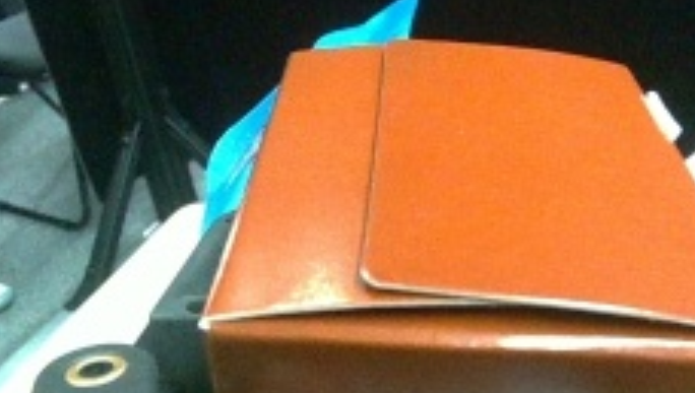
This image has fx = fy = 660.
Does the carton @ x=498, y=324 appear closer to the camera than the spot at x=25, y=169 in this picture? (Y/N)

Y.

